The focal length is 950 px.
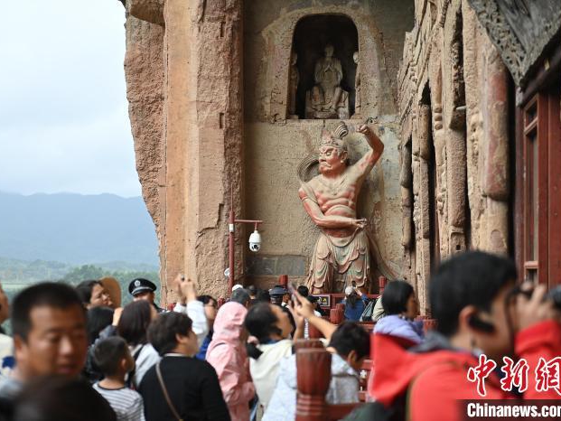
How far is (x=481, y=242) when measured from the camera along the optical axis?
7.74 m

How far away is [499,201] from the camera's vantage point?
7.51 m

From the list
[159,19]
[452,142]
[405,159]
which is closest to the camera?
[452,142]

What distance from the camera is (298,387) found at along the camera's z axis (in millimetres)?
3365

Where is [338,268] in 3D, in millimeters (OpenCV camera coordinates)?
(964, 972, 15821)

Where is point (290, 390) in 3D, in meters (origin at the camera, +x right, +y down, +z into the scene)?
(0.05, 0.83, 4.37)

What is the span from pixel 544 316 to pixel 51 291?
157 centimetres

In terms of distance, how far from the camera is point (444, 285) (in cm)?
235

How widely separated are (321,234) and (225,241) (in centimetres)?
168

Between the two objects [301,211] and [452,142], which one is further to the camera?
[301,211]

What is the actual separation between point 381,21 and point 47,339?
14974 mm

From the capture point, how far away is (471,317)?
2.32 m

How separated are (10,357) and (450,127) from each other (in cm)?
623

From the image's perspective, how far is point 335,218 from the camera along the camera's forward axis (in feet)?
51.9

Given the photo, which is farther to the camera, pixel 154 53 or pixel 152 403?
pixel 154 53

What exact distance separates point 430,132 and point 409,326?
7.89 meters

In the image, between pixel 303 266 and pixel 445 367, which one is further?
pixel 303 266

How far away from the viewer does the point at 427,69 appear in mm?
11426

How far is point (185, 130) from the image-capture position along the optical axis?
53.5 ft

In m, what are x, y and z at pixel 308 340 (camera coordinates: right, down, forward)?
(0.11, 0.53, 3.87)

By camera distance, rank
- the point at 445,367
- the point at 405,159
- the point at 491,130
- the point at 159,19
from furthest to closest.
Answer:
1. the point at 159,19
2. the point at 405,159
3. the point at 491,130
4. the point at 445,367

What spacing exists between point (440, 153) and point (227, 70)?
21.5ft

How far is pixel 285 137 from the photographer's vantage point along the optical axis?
16878 millimetres
